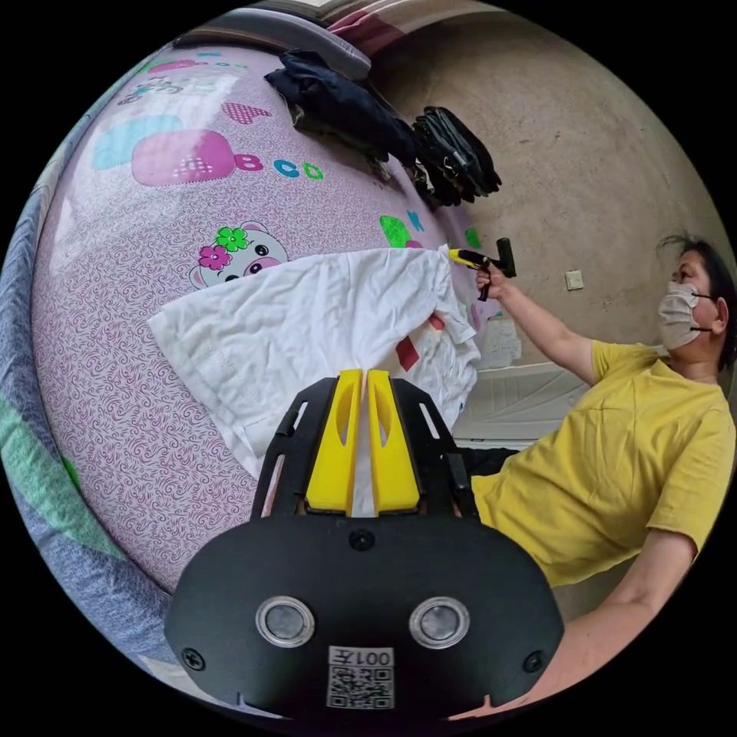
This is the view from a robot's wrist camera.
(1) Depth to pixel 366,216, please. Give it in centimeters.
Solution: The depth is 35.7 cm.
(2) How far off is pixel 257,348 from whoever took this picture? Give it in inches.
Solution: About 6.8 in from the camera.
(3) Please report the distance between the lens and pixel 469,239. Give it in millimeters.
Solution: Somewhere near 910 mm.
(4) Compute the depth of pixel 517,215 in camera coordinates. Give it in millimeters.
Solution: It's 716 mm away.
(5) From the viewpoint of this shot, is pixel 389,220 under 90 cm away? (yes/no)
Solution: yes
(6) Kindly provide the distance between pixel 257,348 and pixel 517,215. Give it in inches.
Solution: My estimate is 47.6 in.
